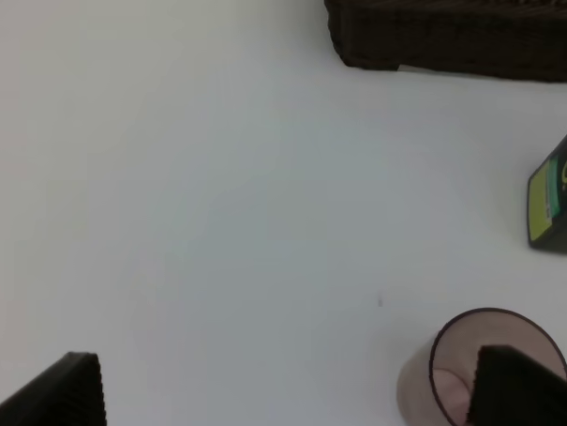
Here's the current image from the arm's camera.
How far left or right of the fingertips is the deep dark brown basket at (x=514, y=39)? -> 17.0cm right.
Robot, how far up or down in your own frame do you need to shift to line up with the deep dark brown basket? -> 3.9cm up.
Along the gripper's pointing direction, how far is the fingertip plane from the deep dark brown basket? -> 32.4cm.
